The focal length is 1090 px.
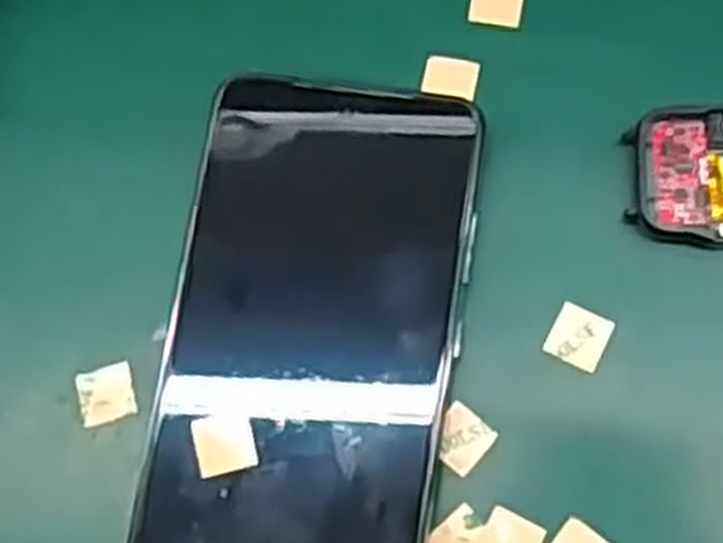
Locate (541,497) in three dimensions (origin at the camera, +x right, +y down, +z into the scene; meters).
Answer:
(0.049, 0.061, 0.291)

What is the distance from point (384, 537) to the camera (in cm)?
28.4

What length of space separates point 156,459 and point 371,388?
6.1 centimetres

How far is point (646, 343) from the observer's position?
0.970 ft

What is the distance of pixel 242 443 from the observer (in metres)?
0.295

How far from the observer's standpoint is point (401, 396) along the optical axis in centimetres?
29.1

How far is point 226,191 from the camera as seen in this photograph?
308 mm

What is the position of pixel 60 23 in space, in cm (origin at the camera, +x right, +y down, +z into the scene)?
(-9.1, -7.5, 34.0)

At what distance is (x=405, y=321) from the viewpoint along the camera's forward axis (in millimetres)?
295

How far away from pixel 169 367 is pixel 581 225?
120 mm

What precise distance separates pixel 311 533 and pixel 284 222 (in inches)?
3.33

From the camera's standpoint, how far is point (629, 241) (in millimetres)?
298

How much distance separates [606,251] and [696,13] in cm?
7.6

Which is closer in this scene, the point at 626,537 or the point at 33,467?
the point at 626,537

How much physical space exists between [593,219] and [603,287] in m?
0.019

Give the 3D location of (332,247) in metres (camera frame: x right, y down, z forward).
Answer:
(-0.008, -0.007, 0.303)

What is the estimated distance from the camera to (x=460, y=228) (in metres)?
0.299

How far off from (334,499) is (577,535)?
66 mm

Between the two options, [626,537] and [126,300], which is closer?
[626,537]

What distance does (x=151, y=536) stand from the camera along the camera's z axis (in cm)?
29.5
